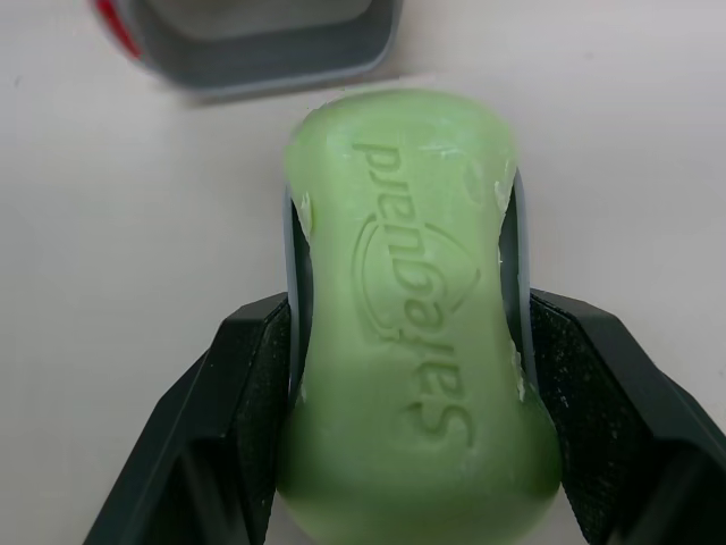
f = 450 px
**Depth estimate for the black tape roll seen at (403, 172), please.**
I can't find the black tape roll in this picture.

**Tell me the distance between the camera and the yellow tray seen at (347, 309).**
I don't see any yellow tray in this image.

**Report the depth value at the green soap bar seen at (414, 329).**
Roughly 7.2 centimeters from the viewpoint.

